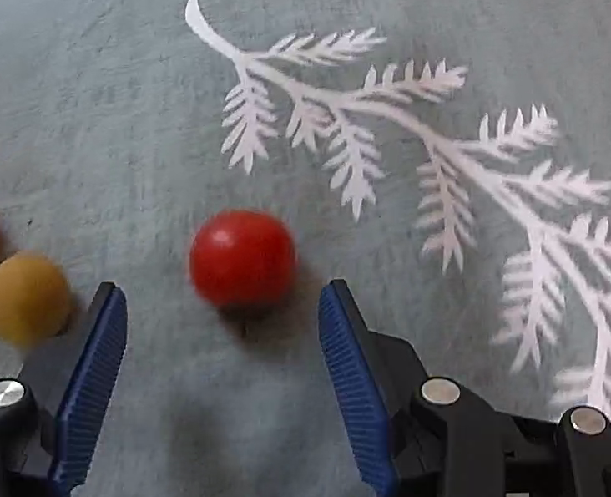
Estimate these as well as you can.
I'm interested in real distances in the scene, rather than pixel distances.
**how far between the spot at (151, 94) and the spot at (197, 402)**
12.4 centimeters

**What depth would a depth sensor at the camera report for the spot at (174, 244)?**
15.8 centimeters

**How far is the spot at (0, 303) from where the picture was taken?**
13.0 centimeters

**Measure how far the spot at (396, 74) and the spot at (0, 303) are from each other.**
15.7 centimeters

